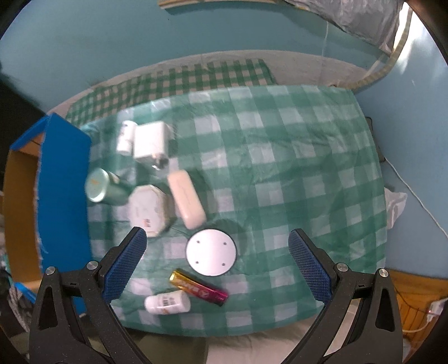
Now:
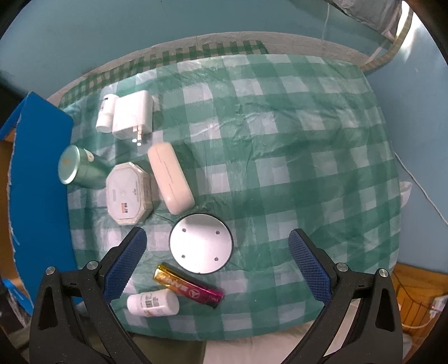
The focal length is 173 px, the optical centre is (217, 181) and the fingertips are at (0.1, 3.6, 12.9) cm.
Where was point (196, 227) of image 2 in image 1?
[208, 239]
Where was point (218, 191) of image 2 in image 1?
[225, 210]
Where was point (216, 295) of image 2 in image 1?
[222, 295]
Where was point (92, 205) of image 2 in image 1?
[113, 219]
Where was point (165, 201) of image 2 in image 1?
[182, 218]
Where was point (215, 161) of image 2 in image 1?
[222, 185]
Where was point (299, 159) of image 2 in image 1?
[292, 183]
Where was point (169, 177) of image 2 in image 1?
[186, 199]
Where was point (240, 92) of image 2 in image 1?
[244, 125]
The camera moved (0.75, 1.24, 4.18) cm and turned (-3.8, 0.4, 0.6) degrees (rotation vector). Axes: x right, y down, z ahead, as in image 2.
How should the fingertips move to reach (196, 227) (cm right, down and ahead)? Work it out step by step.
Same point in image 1: (208, 239)
Lens distortion: small
With the camera's turn undone = (208, 239) rotated by (3.8, -0.4, -0.6) degrees = (208, 227)
Disparity in x = 208 - 196 = 12 px
Pixels from centre = 208 - 217 = -9 px
Depth = (focal length * move right - pixels from centre * move ahead) / disparity = (173 * 0.75 - (-9) * 4.18) / 12 = (129.75 - (-37.62)) / 12 = 167.37 / 12 = 13.9 cm
Right of the camera: about -1.7 cm
Down from the camera: about 3.9 cm
Offset = (right, down, depth) - fingertips = (-1.7, 3.9, 13.9) - (0.1, 3.6, 12.9) = (-1.8, 0.3, 1.0) cm
Between the fingers? maybe
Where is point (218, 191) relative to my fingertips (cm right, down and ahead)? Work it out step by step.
Same point in image 1: (225, 210)
Lens distortion: small
With the camera's turn undone = (225, 210) rotated by (3.8, -0.4, -0.6) degrees = (224, 198)
Disparity in y = 198 - 191 = 7 px, too small to triangulate
Estimated depth: about 18.0 cm
Right of the camera = (x - centre x) * depth / focal length = (218 - 217) * 18.0 / 173 = 0.1 cm
Down from the camera = (y - centre y) * depth / focal length = (191 - 181) * 18.0 / 173 = 1.0 cm
Offset = (right, down, depth) - fingertips = (0.1, 1.0, 18.0) - (0.1, 3.6, 12.9) = (0.0, -2.6, 5.1) cm
Between the fingers? no
